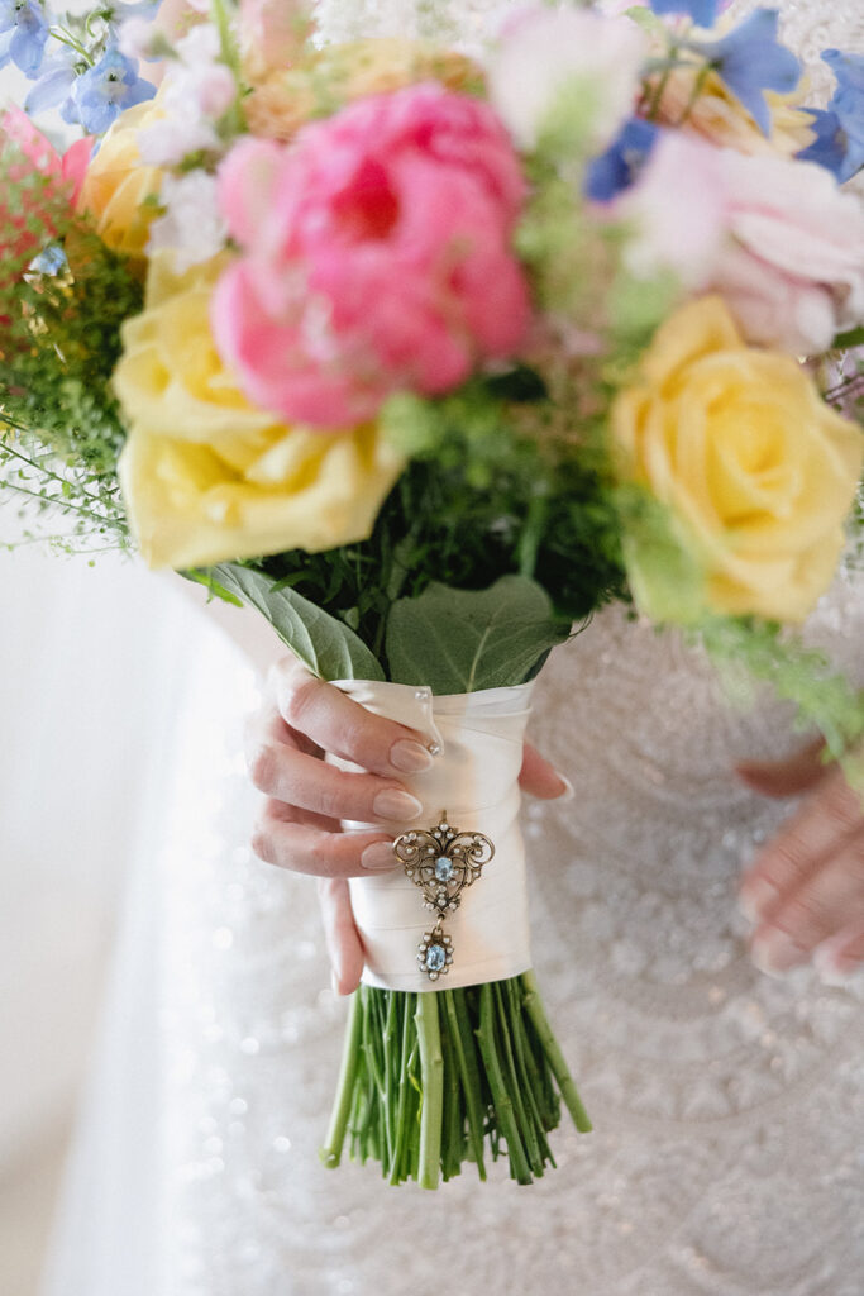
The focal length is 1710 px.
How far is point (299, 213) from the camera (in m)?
0.44
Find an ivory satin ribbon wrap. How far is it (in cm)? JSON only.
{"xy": [468, 809], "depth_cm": 67.8}
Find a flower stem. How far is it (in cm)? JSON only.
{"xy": [500, 1089], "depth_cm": 68.0}
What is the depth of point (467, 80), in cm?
49.7
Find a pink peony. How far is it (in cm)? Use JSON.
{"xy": [371, 256], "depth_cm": 43.4}
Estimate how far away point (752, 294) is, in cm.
48.4
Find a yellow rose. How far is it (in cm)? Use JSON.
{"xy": [228, 446], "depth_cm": 48.3}
